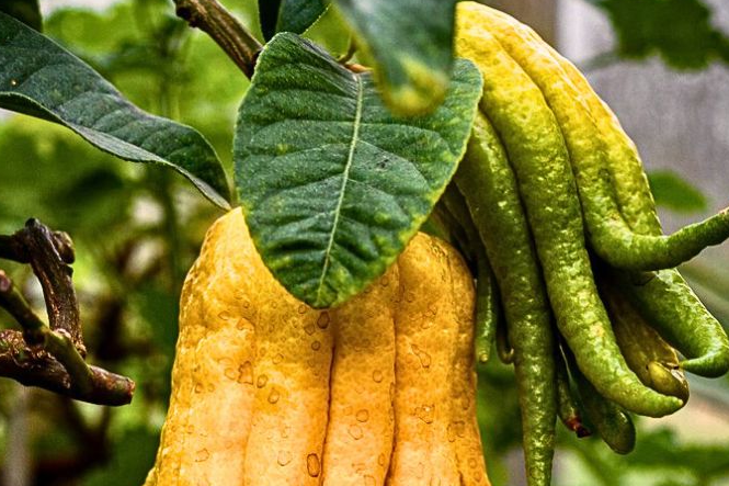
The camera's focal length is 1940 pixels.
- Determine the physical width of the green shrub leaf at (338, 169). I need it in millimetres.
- I'd estimate 46 millimetres.
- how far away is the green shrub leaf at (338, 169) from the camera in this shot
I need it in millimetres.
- Its depth is about 386 millimetres.
